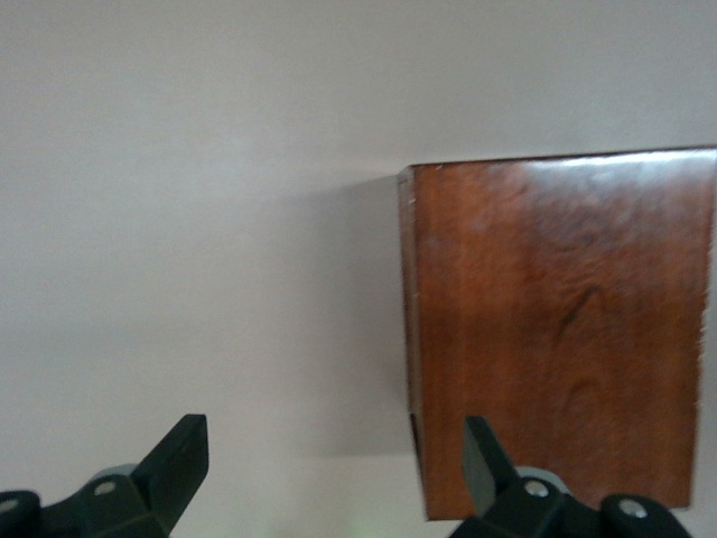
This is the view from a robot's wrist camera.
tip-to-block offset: Right: 18.0 centimeters; up: 4.7 centimeters; forward: 22.1 centimeters
